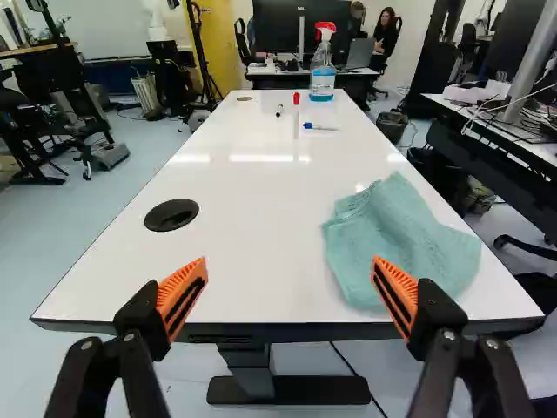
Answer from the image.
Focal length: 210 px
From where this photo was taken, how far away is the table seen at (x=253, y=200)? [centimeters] ~39.2 centimeters
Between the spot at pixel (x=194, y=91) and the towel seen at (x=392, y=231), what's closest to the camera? The towel seen at (x=392, y=231)
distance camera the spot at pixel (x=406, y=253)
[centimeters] ~26.2 centimeters
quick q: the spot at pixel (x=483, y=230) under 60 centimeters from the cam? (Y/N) N
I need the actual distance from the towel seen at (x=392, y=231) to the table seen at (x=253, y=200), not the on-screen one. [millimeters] ~240 millimeters
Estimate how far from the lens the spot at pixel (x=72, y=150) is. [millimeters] ~2376 millimeters
